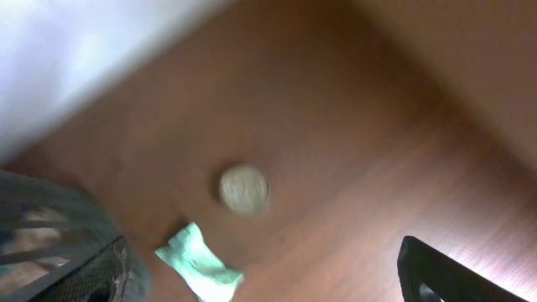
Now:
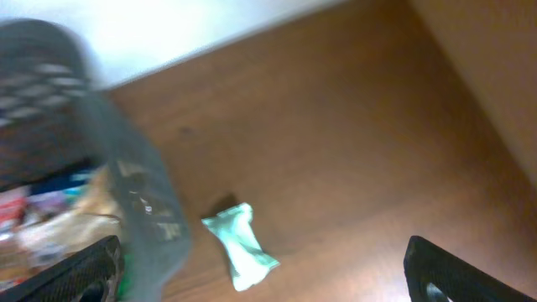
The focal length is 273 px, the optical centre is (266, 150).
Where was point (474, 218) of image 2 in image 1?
[435, 173]
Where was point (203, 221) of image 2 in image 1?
[156, 253]
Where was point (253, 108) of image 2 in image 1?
[183, 120]
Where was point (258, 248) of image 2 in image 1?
[220, 266]
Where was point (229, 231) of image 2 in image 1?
[181, 258]
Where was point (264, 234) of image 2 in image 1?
[223, 248]
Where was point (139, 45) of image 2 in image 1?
[37, 87]
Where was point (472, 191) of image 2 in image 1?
[428, 145]
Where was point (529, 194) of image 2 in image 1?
[485, 132]
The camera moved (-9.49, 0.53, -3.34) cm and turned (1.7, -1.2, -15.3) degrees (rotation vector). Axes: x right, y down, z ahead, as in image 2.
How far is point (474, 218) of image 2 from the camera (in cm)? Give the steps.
Same point in image 1: (435, 173)
Lens distortion: small
With the camera's turn undone = (435, 173) rotated by (-1.7, 1.2, 15.3) degrees = (430, 227)
Disparity in x = 430 − 474 = -44 px
Pixels from centre = 430 − 266 = 164 px
Depth = (focal length × move right − pixels from centre × move ahead) / disparity = (273 × (-9.49) − 164 × (-3.34)) / (-44) = (-2590.77 − (-547.76)) / (-44) = -2043.01 / (-44) = 46.4 cm
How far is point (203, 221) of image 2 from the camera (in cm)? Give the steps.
Same point in image 1: (156, 253)
Lens distortion: small
With the camera's turn undone = (156, 253) rotated by (-1.7, 1.2, 15.3) degrees = (137, 229)
Disparity in x = 137 − 203 = -66 px
Pixels from centre = 137 − 266 = -129 px
Depth = (focal length × move right − pixels from centre × move ahead) / disparity = (273 × (-9.49) − (-129) × (-3.34)) / (-66) = (-2590.77 − 430.86) / (-66) = -3021.63 / (-66) = 45.8 cm
